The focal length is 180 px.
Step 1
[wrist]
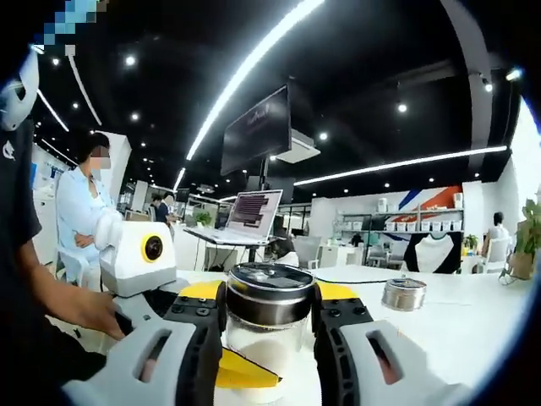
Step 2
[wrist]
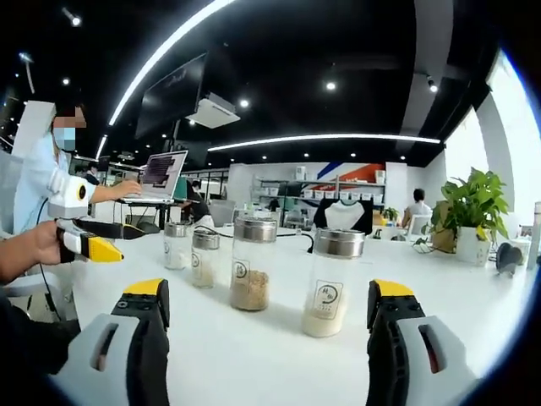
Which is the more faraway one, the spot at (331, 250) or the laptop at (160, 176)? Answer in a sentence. The laptop at (160, 176) is further.
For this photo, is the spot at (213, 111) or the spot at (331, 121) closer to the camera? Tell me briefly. The spot at (213, 111), by the look of it.
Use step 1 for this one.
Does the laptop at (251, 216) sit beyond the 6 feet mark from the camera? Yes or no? no
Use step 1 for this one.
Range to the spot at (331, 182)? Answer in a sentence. The camera is 18.0 feet from the spot at (331, 182).
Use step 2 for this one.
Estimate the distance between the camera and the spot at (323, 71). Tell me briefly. About 6.8 feet.
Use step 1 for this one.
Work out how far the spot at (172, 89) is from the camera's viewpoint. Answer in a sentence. I'd say 7.9 feet.
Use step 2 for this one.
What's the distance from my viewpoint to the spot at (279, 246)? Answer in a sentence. It's roughly 2.0 feet from the lens.
